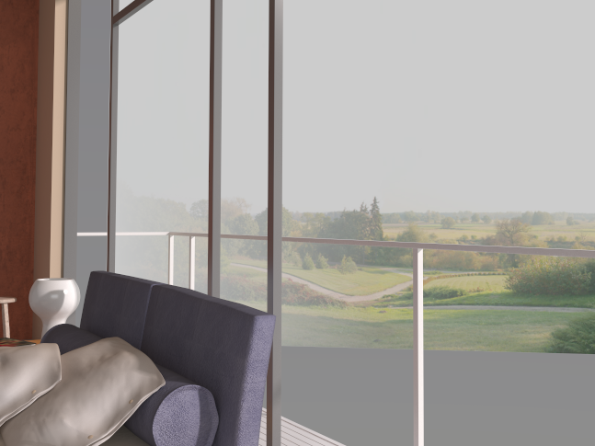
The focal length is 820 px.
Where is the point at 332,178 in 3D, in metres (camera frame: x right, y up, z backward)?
(0.97, 1.23, -22.52)

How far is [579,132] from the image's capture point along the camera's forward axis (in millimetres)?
21223

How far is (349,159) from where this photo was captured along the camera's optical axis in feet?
73.6

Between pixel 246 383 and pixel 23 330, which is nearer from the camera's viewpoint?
pixel 246 383

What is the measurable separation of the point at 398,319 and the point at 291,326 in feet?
9.79

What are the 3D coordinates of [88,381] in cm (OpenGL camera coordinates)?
(-58, -44, -232)

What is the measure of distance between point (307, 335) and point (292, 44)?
811 cm

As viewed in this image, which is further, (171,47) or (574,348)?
(171,47)

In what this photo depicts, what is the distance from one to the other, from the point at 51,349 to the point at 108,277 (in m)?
0.81

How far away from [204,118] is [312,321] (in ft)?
21.3

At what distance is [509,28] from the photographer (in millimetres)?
21567

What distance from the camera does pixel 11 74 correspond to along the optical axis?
6217mm

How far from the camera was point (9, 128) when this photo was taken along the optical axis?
20.4ft

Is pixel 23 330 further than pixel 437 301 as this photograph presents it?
No

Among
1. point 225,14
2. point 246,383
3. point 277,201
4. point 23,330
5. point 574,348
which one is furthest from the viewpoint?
point 225,14

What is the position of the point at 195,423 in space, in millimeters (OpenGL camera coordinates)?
(-264, -518, -2161)

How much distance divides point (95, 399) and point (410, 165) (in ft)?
66.6

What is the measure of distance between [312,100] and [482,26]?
16.6ft

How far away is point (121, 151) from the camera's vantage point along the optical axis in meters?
23.7

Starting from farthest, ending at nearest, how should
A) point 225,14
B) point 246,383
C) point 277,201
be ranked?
point 225,14
point 277,201
point 246,383

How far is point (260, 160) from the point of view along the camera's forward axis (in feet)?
75.2

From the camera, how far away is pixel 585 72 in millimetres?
21188

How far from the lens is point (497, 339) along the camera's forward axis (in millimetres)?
21689
